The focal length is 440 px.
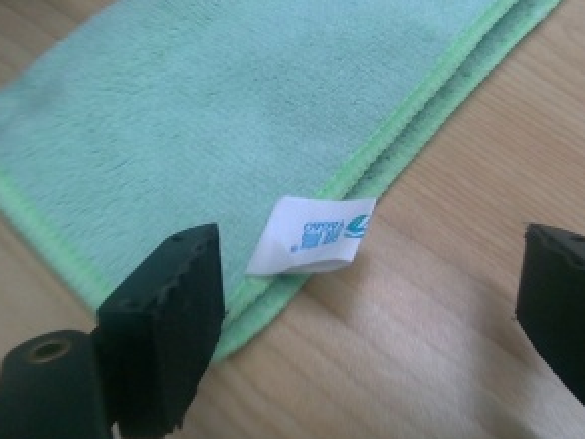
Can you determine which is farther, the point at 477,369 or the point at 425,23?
the point at 425,23

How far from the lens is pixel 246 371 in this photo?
0.361 feet

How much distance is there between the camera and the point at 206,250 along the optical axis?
8.3cm

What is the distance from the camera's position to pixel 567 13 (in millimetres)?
151

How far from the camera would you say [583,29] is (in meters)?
0.146

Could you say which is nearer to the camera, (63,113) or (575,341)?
(575,341)

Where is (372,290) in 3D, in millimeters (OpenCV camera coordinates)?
(21, 19, 115)

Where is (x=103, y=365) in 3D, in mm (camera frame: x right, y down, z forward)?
(-27, 21, 65)

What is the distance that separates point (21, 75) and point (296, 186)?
113mm

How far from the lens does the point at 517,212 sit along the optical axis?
119 millimetres

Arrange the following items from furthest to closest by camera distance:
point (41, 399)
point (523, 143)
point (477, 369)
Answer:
point (523, 143) → point (477, 369) → point (41, 399)

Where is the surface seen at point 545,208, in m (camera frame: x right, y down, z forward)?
(0.072, -0.003, 0.118)

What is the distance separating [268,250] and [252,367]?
0.097ft

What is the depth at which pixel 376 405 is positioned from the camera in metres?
0.102

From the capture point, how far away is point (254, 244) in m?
0.120

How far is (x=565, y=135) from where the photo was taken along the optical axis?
128 mm

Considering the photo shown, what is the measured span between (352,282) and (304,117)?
5.3 centimetres

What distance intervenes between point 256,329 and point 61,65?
0.386ft

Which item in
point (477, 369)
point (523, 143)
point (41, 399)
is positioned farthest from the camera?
point (523, 143)

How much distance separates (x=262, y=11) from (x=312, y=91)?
0.042 m

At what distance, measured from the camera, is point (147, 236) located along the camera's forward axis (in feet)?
0.412

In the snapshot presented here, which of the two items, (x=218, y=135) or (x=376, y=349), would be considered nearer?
(x=376, y=349)

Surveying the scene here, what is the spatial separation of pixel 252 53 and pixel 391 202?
7.0cm
